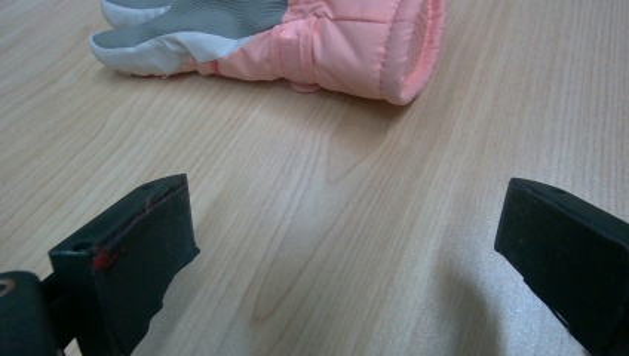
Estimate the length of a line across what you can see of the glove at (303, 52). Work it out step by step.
Real size ≈ 18.6 cm
Edge pixels: (94, 52), (436, 52)
Size in the image = 436 - 94 = 342 px
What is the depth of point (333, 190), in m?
0.13
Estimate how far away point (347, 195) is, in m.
0.13
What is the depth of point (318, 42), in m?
0.14
